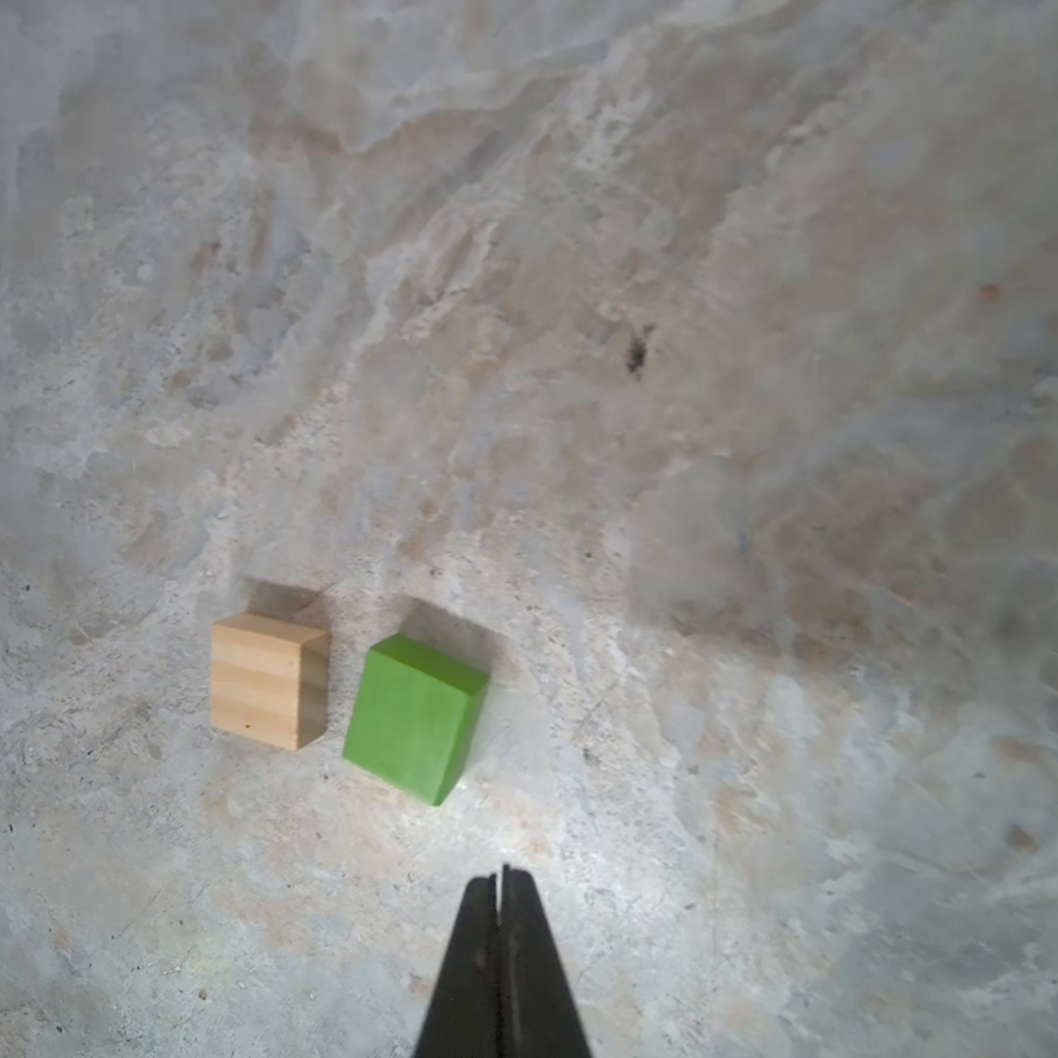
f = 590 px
Rotate the picture 90 degrees clockwise: which edge, bottom or top, is the tan cube at (266, 655) now closer to? Top
With 12 o'clock as straight ahead, which is closer to the direction of the tan cube at (266, 655) for a viewer at the camera looking where it looks: 3 o'clock or 9 o'clock? 9 o'clock
